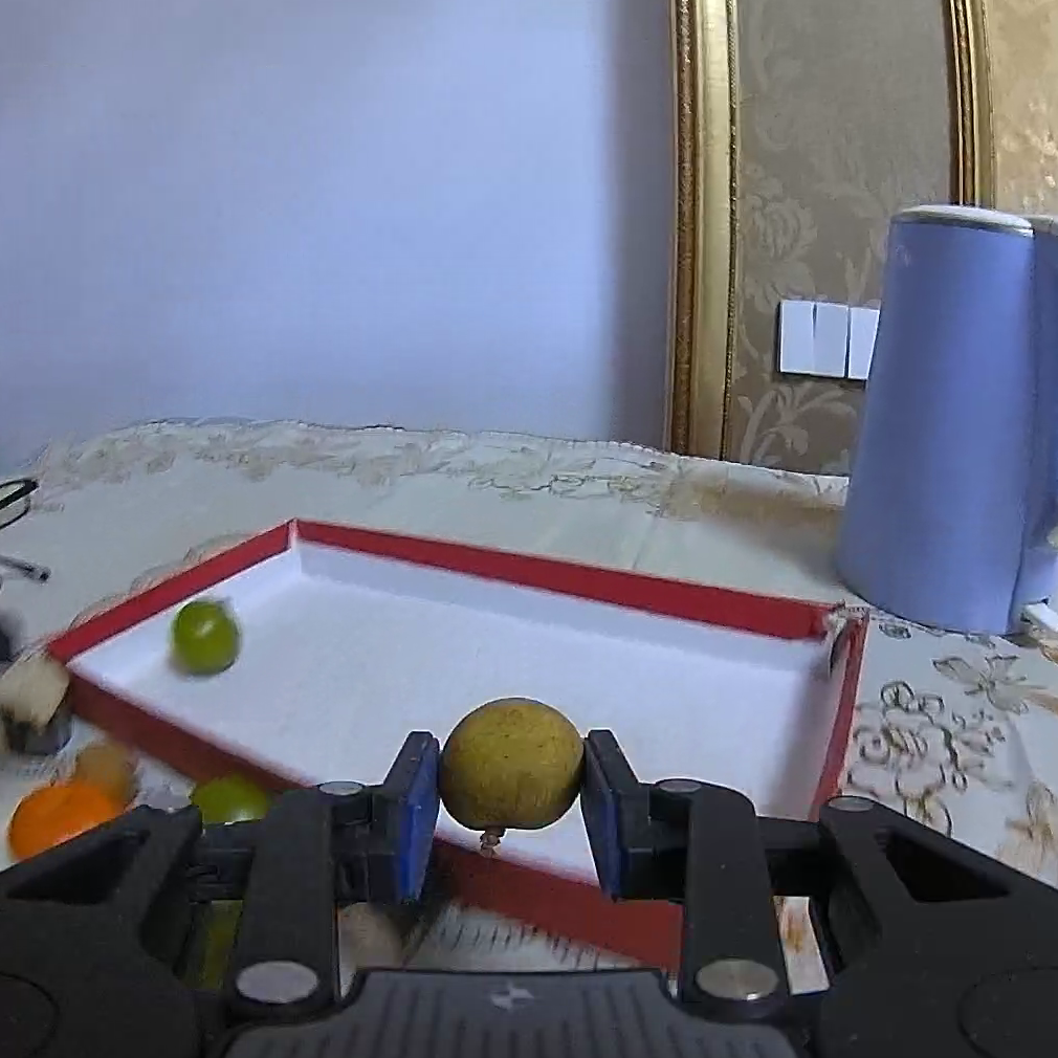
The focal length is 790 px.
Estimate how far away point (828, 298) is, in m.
0.86
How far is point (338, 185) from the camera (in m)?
0.99
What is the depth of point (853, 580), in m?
0.44
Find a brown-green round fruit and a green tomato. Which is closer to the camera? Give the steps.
Brown-green round fruit: pixel (514, 752), depth ≈ 12.5 cm
Green tomato: pixel (205, 634), depth ≈ 34.4 cm
Depths: 12.5 < 34.4
Closer to the camera: brown-green round fruit
